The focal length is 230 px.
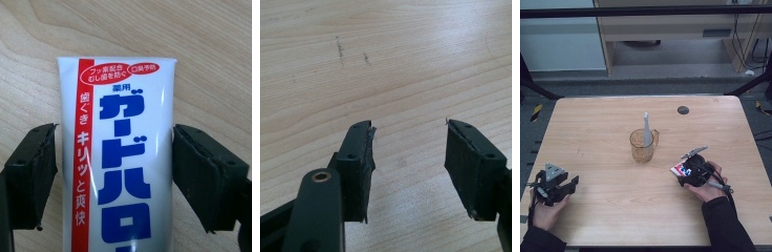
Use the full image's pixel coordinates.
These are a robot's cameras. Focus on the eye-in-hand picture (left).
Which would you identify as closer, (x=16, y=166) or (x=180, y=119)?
(x=16, y=166)

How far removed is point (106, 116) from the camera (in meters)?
0.09

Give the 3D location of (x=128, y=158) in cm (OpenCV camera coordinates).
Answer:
(0.1, 1.2, 8.6)

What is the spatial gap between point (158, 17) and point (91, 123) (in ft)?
0.29

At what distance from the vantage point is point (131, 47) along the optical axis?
0.435 feet

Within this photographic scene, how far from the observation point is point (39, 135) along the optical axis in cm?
8.1

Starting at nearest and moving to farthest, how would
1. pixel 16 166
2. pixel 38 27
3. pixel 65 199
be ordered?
pixel 16 166
pixel 65 199
pixel 38 27

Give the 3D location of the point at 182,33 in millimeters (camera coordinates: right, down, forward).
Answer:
(32, -55, 139)

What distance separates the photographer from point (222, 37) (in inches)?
5.62

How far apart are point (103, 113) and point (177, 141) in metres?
0.03

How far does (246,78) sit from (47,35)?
116mm

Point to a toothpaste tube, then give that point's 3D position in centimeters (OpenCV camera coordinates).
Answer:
(119, 158), at (-0.3, 1.2, 8.5)

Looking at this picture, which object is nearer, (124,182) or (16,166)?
(16,166)

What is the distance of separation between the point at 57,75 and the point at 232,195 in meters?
0.10

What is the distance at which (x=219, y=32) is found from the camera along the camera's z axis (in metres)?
0.14

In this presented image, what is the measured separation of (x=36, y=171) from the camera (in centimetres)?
6.7

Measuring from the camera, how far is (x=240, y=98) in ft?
0.44

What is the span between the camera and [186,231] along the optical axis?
4.53 inches
